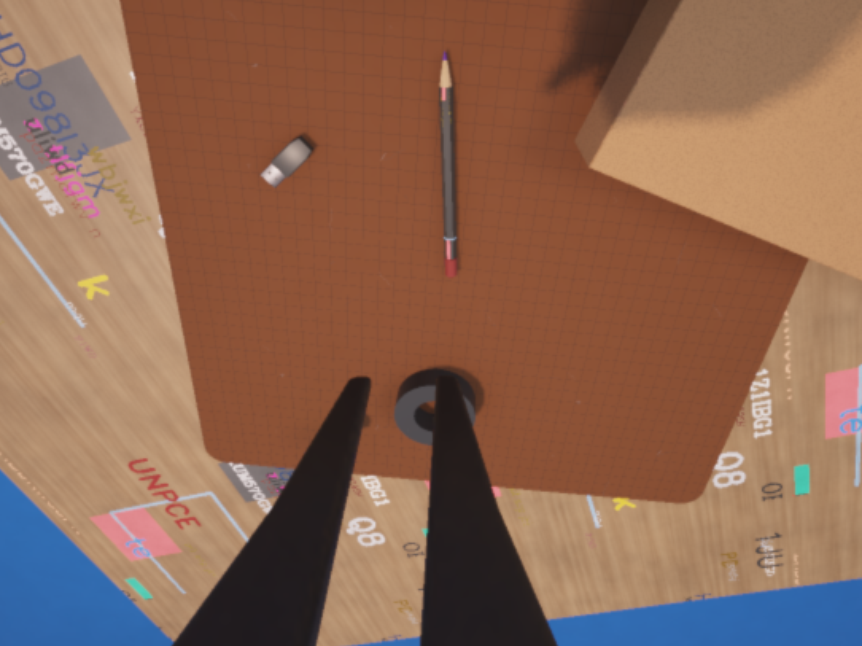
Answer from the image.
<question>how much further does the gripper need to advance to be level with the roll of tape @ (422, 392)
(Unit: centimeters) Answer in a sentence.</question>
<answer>The gripper's remaining advance to be level with the roll of tape @ (422, 392) is 17.9cm.</answer>
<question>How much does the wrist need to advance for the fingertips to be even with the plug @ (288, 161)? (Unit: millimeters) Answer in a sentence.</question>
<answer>Along the gripper's pointing direction, the plug @ (288, 161) lies ahead of the fingertips by 188mm.</answer>
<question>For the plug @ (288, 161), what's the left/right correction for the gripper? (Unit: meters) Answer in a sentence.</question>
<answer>The left/right gap between the gripper fingers and the plug @ (288, 161) measures 0.088m to the left.</answer>
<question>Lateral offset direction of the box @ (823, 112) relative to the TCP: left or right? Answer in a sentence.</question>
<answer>To center on the box @ (823, 112), the arm must translate right.</answer>
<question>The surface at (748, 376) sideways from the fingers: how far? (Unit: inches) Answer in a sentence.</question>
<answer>The lateral move that lines the hand up with the surface at (748, 376) is 9.3in to the right.</answer>
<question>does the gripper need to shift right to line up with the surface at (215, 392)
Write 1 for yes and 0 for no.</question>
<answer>0</answer>
